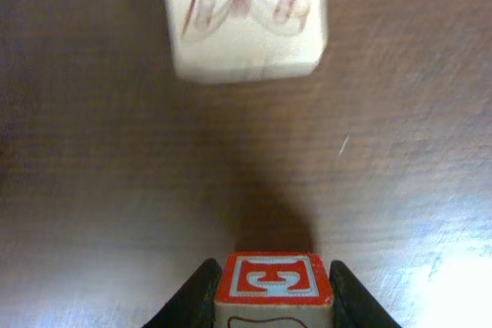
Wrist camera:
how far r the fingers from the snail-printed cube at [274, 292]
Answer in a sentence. Measured at the fingertips, my distance to the snail-printed cube at [274, 292] is 0.023 meters.
